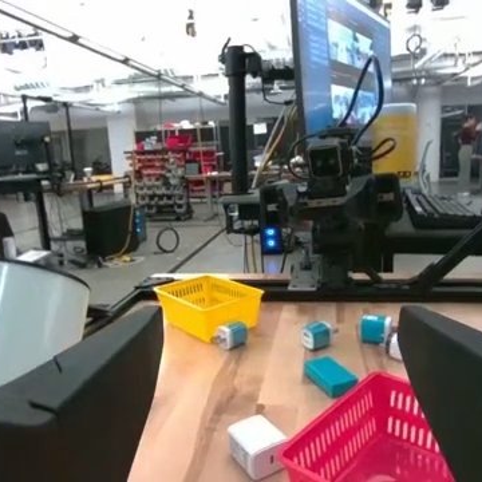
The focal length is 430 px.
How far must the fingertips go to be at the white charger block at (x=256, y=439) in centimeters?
Approximately 29.3 cm.
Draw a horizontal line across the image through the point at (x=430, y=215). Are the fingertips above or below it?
Below.
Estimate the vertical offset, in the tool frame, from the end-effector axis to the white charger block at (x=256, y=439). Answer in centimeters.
22.4 cm down.
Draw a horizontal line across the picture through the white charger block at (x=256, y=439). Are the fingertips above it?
Yes.
